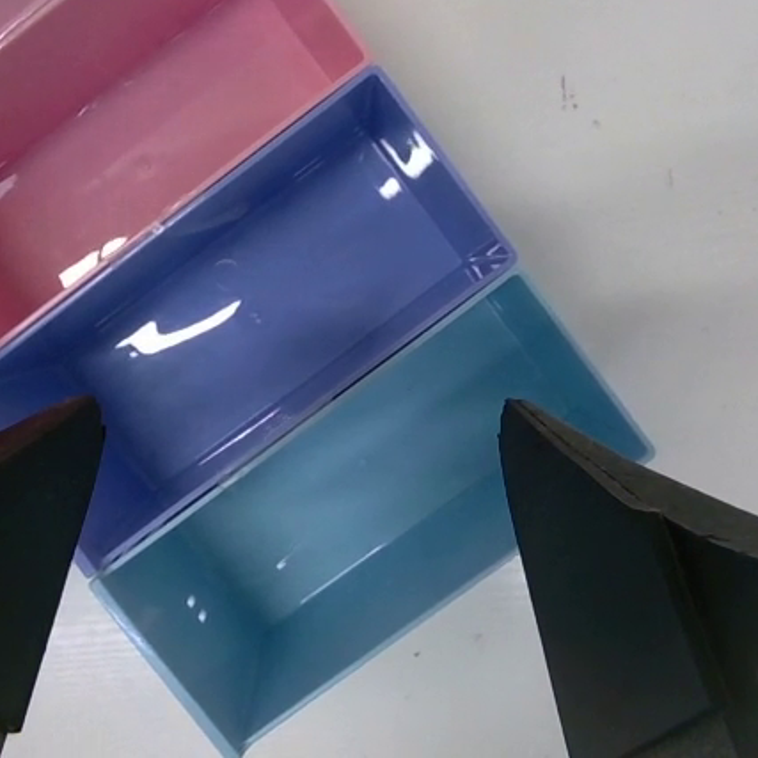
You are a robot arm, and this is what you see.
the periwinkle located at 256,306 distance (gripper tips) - 14 cm
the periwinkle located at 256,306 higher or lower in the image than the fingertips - higher
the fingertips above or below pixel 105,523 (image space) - above
